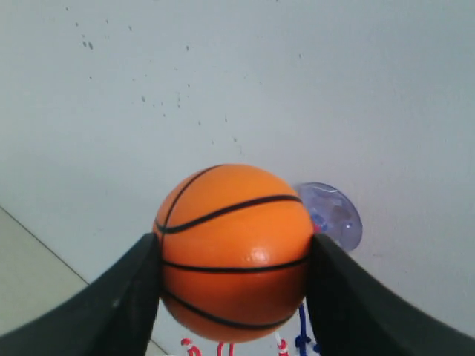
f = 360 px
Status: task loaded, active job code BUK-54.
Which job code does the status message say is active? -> The active job code is BUK-54.
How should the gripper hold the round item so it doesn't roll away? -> Grip it evenly on both sides.
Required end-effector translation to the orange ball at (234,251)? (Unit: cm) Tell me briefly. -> Estimate: 0.0 cm left, 1.4 cm up and 1.7 cm back.
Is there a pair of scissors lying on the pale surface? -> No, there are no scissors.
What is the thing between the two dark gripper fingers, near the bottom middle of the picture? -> It is an orange toy basketball with black lines.
